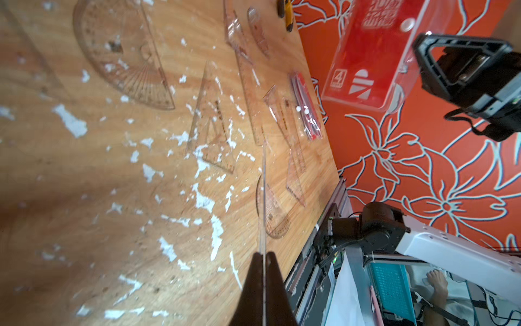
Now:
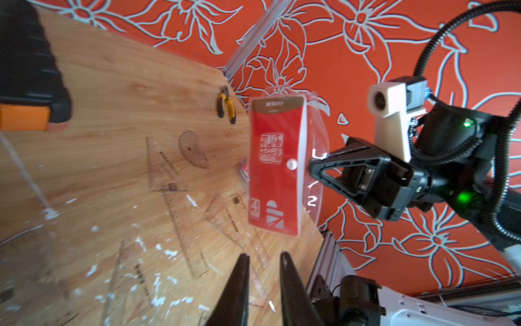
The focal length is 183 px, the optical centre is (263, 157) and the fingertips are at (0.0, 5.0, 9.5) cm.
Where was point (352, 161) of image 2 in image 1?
[469, 42]
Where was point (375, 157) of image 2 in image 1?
[499, 41]
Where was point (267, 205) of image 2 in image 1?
[355, 75]
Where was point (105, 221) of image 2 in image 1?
[191, 41]
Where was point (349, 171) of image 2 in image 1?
[456, 58]
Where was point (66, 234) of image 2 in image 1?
[160, 28]
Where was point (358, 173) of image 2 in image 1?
[466, 60]
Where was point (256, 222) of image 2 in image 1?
[336, 94]
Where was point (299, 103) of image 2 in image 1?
out of view
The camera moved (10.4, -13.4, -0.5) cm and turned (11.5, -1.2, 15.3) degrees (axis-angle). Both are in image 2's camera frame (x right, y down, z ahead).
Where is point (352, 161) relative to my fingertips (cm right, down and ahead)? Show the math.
In image 1: (469, 42)
Lens distortion: small
Corrected for the turn = (469, 42) rotated by (-11.5, 1.2, -15.3) degrees = (423, 42)
Parallax in y = 42 - 161 = -119 px
Pixels from centre = 42 - 157 = -115 px
Depth = (focal length * move down - pixels from centre * move ahead) / parallax = (183 * (-13.4) - (-115) * (-0.5)) / (-119) = (-2452.2 - 57.5) / (-119) = -2509.7 / (-119) = 21.1 cm
Right of the camera = (x - centre x) * depth / focal length = (352 - 263) * 21.1 / 183 = 10.3 cm
Down from the camera = (y - centre y) * depth / focal length = (161 - 157) * 21.1 / 183 = 0.5 cm
From the fingertips = (right, down, depth) - fingertips = (10.3, 0.5, 21.1) - (0.0, 5.0, 9.5) = (10.3, -4.5, 11.6) cm
Would the fingertips close on that exact spot? no
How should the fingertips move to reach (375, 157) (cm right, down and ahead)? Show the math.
In image 1: (499, 41)
Lens distortion: small
Corrected for the turn = (499, 41) rotated by (-11.5, 1.2, -15.3) degrees = (448, 35)
Parallax in y = 35 - 157 = -122 px
Pixels from centre = 35 - 157 = -122 px
Depth = (focal length * move down - pixels from centre * move ahead) / parallax = (183 * (-13.4) - (-122) * (-0.5)) / (-122) = (-2452.2 - 61) / (-122) = -2513.2 / (-122) = 20.6 cm
Right of the camera = (x - centre x) * depth / focal length = (375 - 263) * 20.6 / 183 = 12.6 cm
Down from the camera = (y - centre y) * depth / focal length = (157 - 157) * 20.6 / 183 = 0.0 cm
From the fingertips = (right, down, depth) - fingertips = (12.6, 0.0, 20.6) - (0.0, 5.0, 9.5) = (12.6, -5.0, 11.1) cm
Would the fingertips close on that exact spot? no
